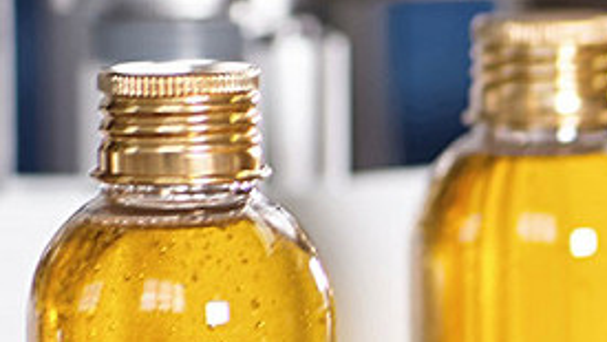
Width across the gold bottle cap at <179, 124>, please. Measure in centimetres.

2.4

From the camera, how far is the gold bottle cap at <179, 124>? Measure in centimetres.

74.7

